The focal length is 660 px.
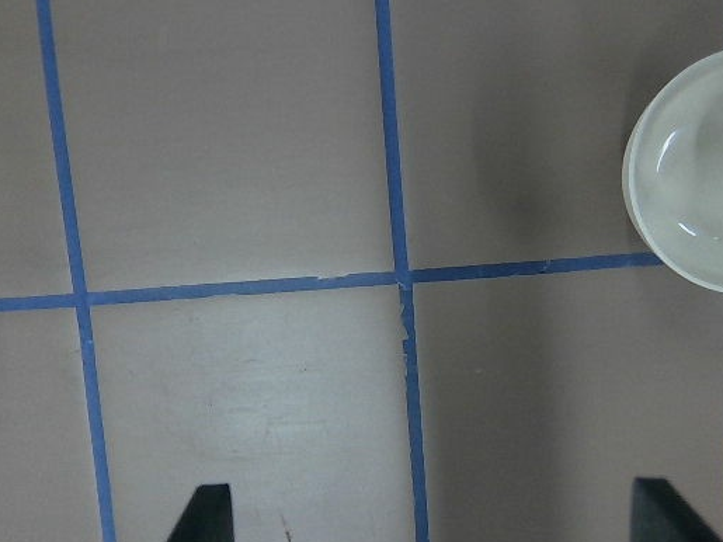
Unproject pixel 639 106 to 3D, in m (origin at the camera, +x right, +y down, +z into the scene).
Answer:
(0.195, -0.116, 0.452)

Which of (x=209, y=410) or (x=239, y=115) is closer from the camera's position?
(x=239, y=115)

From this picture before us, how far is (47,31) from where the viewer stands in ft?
1.515

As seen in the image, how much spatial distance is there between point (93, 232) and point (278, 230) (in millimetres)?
136

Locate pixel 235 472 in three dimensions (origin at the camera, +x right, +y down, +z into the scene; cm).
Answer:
(-9.6, 15.4, 50.9)

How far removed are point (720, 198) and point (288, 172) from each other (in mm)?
310

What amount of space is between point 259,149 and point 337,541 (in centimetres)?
30.4

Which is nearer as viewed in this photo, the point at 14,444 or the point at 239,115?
the point at 239,115

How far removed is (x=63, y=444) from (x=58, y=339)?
0.083 metres

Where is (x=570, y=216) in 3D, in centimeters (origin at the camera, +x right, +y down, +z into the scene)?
(15.0, -3.9, 46.7)

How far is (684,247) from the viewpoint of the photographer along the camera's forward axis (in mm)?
454

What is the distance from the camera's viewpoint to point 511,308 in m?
0.479

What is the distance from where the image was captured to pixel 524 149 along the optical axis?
0.460m

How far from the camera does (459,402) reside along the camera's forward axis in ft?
1.615

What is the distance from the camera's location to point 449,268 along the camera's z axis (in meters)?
0.477

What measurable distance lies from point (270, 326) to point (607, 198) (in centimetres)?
26.2

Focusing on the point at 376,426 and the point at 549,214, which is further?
the point at 376,426

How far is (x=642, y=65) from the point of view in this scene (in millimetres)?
447

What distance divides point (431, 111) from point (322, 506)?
30.8 cm

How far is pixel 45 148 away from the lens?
1.562 ft

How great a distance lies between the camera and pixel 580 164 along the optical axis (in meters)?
0.461
